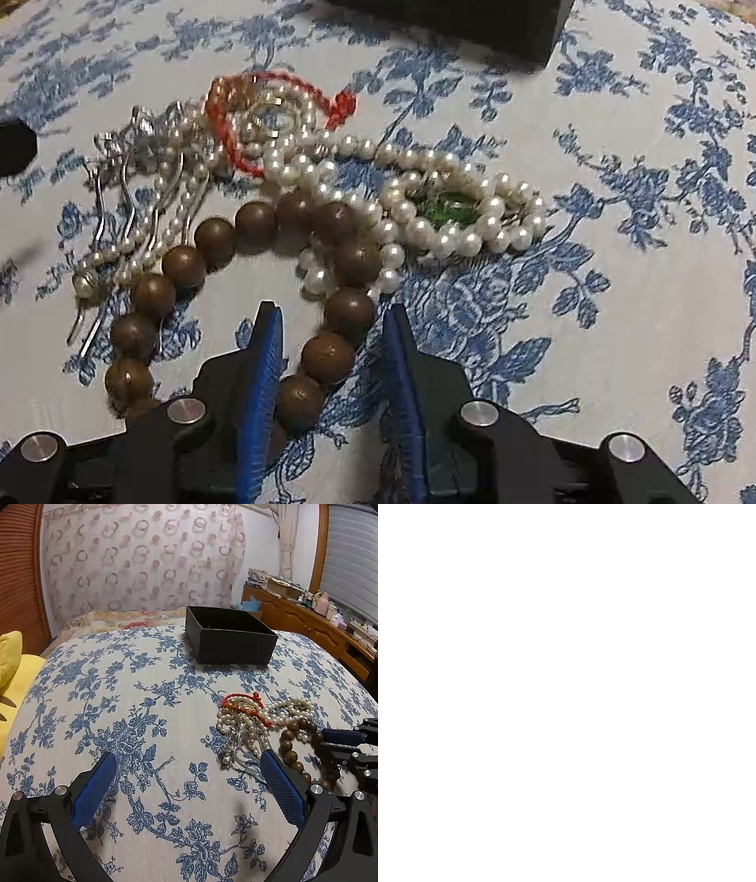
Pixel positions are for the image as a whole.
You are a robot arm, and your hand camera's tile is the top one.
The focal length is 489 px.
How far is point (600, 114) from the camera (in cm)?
18.7
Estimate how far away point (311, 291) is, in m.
0.14
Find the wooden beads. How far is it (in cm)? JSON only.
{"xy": [326, 359], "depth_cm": 11.9}
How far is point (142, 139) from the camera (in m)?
0.18
